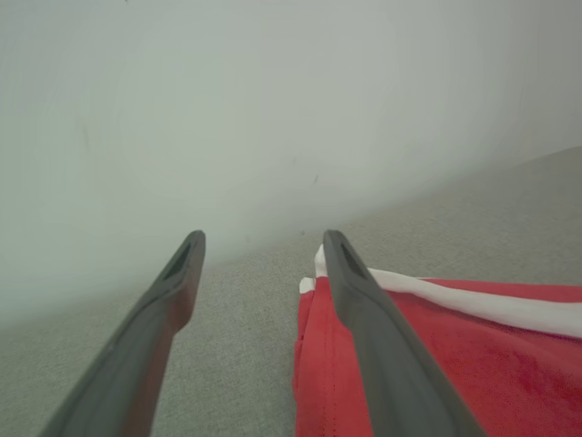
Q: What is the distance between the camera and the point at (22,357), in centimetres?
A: 21 centimetres
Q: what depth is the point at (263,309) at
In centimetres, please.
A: 25 centimetres
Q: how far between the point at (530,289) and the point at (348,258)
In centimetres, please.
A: 22 centimetres
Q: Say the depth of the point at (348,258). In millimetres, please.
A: 96 millimetres
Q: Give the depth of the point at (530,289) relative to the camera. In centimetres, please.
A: 24 centimetres
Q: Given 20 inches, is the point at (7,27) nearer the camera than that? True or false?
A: true
